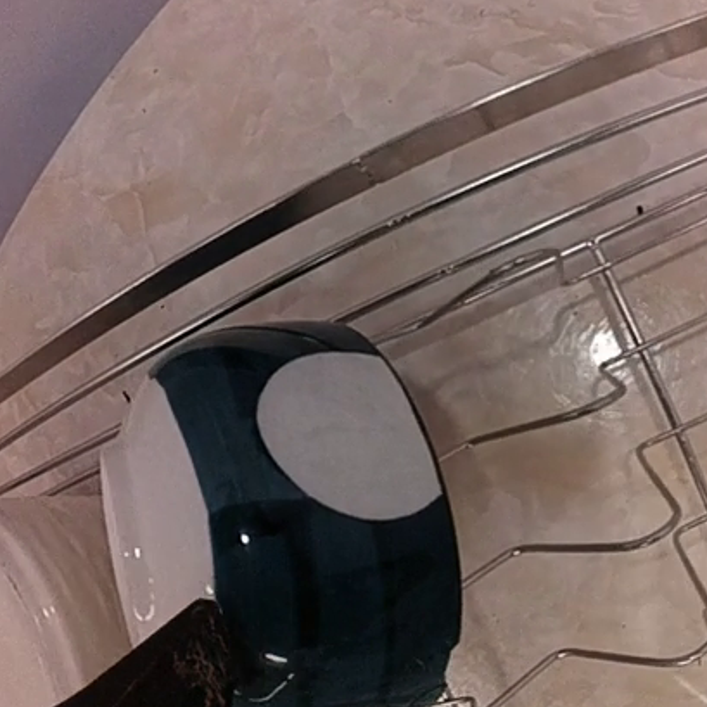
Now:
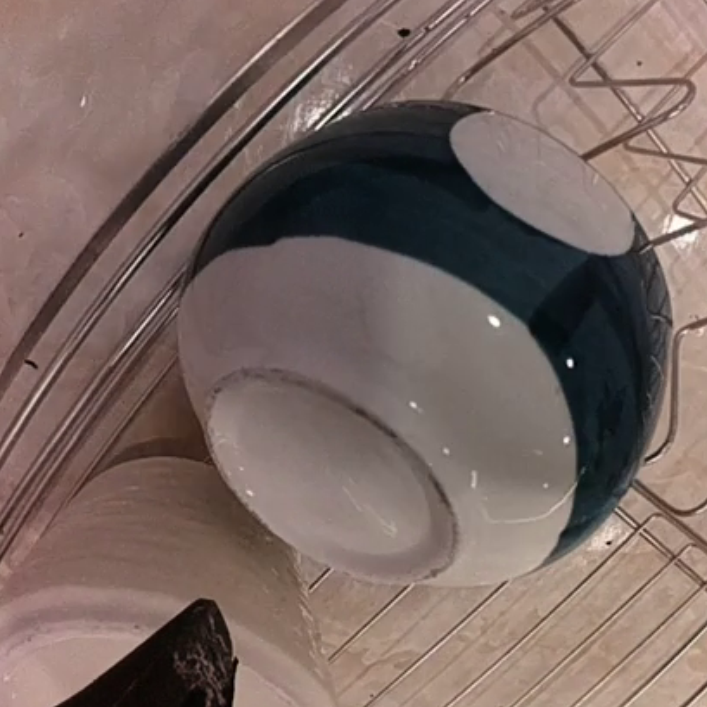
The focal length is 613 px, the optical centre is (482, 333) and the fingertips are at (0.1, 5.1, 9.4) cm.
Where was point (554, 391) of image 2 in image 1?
[210, 577]
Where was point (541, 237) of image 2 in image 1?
[267, 459]
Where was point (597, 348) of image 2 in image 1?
[266, 568]
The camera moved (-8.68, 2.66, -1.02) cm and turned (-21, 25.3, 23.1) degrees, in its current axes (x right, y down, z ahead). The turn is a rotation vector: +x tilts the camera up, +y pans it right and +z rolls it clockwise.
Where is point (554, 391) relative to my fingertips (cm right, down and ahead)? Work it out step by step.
Same point in image 1: (210, 577)
Lens distortion: noticeable, but triangulation still works here
Without the rotation = (210, 577) rotated by (21, -25.3, -23.1) degrees = (-36, 538)
Parallax in x = -36 − 554 = -590 px
Pixels from centre = -36 − 482 = -518 px
Depth = (focal length × move right − pixels from centre × move ahead) / parallax = (613 × (-8.68) − (-518) × (-1.02)) / (-590) = (-5320.84 − 528.36) / (-590) = -5849.2 / (-590) = 9.9 cm
Right of the camera = (x − centre x) × depth / focal length = (554 − 482) × 9.9 / 613 = 1.2 cm
Down from the camera = (y − centre y) × depth / focal length = (391 − 333) × 9.9 / 613 = 0.9 cm
From the fingertips = (right, down, depth) − fingertips = (1.2, 0.9, 9.9) − (0.1, 5.1, 9.4) = (1.1, -4.2, 0.5) cm
Between the fingers? no
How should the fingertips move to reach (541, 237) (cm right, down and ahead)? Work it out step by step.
Same point in image 1: (267, 459)
Lens distortion: noticeable, but triangulation still works here
Without the rotation = (267, 459) rotated by (21, -25.3, -23.1) degrees = (-53, 395)
Parallax in x = -53 − 541 = -594 px
Pixels from centre = -53 − 482 = -535 px
Depth = (focal length × move right − pixels from centre × move ahead) / parallax = (613 × (-8.68) − (-535) × (-1.02)) / (-594) = (-5320.84 − 545.7) / (-594) = -5866.54 / (-594) = 9.9 cm
Right of the camera = (x − centre x) × depth / focal length = (541 − 482) × 9.9 / 613 = 1.0 cm
Down from the camera = (y − centre y) × depth / focal length = (237 − 333) × 9.9 / 613 = -1.6 cm
From the fingertips = (right, down, depth) − fingertips = (1.0, -1.6, 9.9) − (0.1, 5.1, 9.4) = (0.9, -6.7, 0.5) cm
Between the fingers? no
